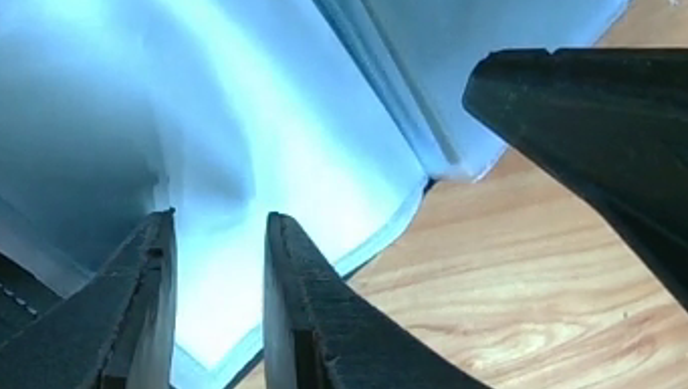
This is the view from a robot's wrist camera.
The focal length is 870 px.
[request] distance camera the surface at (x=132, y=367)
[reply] The distance between the lens and the surface at (x=132, y=367) is 83 millimetres.
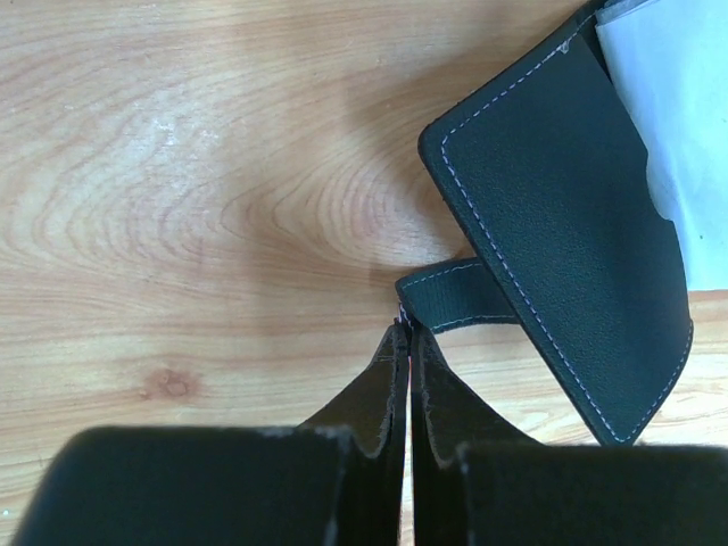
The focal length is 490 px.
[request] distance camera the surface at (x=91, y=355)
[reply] The distance between the lens and the surface at (x=91, y=355) is 147 millimetres.
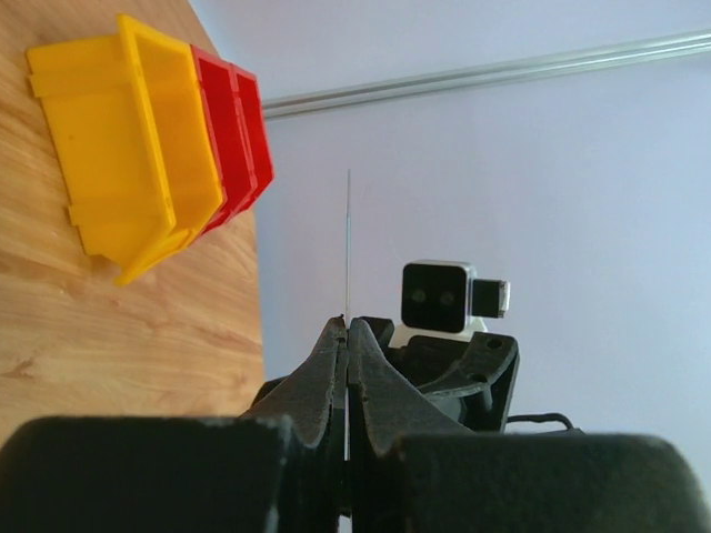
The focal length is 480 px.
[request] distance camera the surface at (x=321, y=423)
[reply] The distance between the lens and the surface at (x=321, y=423) is 72 millimetres.
